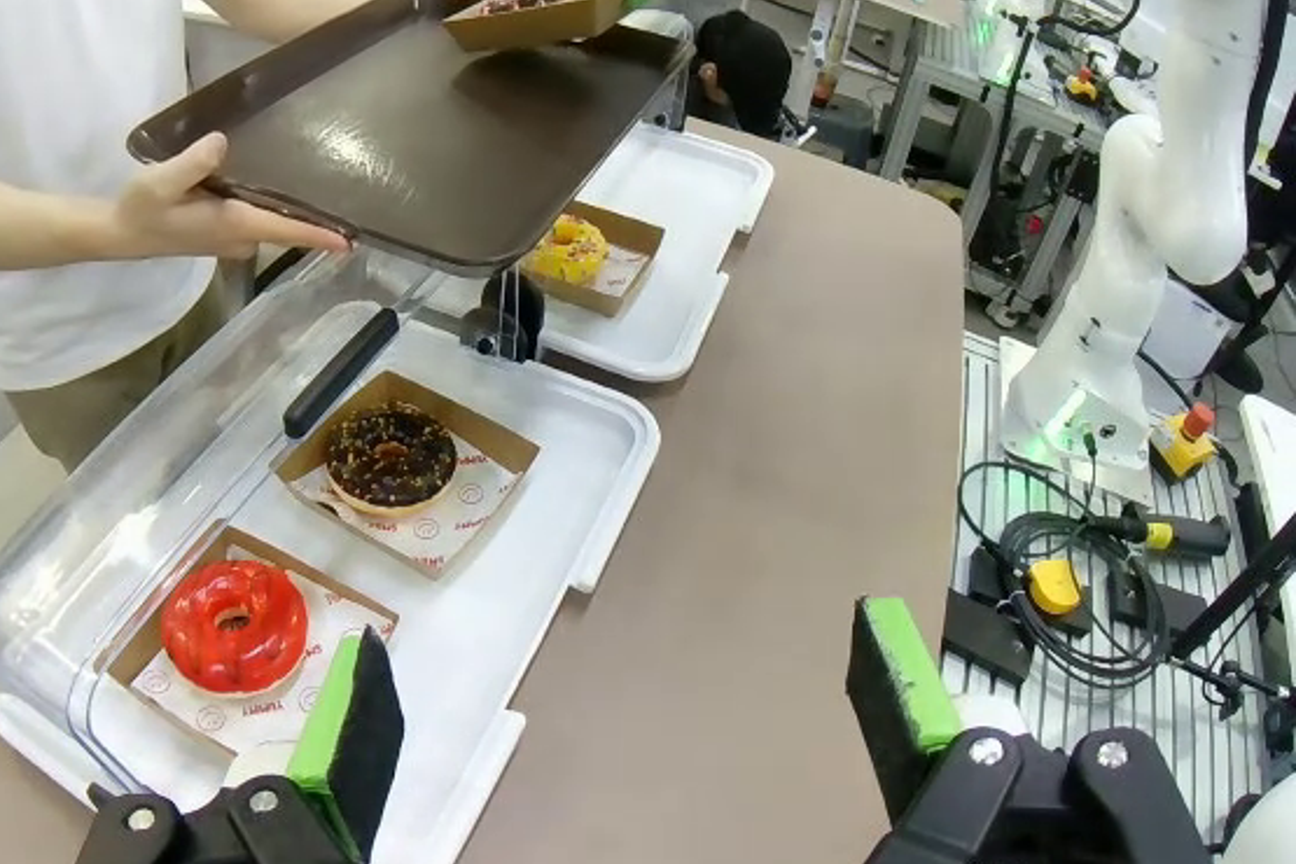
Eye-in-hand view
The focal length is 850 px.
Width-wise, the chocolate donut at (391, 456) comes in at 0.09 metres.
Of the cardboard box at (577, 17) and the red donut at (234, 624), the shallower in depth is the red donut.
